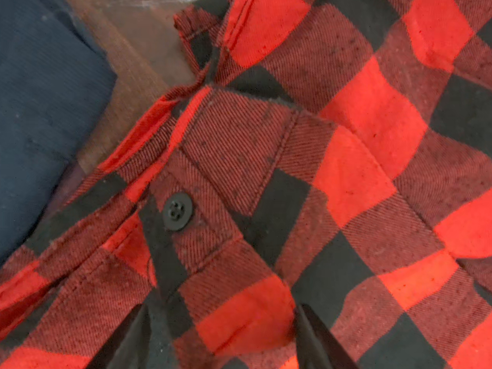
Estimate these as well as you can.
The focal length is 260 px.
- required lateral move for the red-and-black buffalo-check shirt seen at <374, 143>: right
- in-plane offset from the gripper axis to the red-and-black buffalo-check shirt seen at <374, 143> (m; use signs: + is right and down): 0.064, -0.050
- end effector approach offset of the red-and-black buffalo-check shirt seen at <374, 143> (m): 0.039
